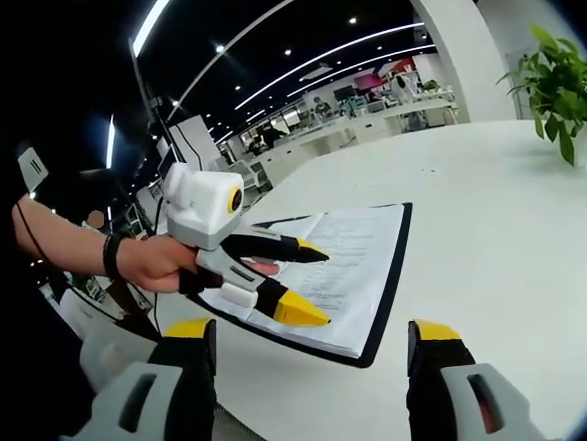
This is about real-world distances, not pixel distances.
The spot at pixel x=235, y=224 and the spot at pixel x=342, y=96 sit about 6.156 metres from each other.
In the comparison between the spot at pixel x=270, y=196 and the spot at pixel x=383, y=292, the closer to the camera is the spot at pixel x=383, y=292.
The spot at pixel x=235, y=224 sits 0.235 metres from the camera.
Measured from the camera, the spot at pixel x=377, y=85 is 4.074 metres away.
The distance between the lens and the spot at pixel x=467, y=364 is 0.060 metres.
Measured from the camera, the farther of the spot at pixel x=342, y=96 and the spot at pixel x=168, y=163 is the spot at pixel x=342, y=96.
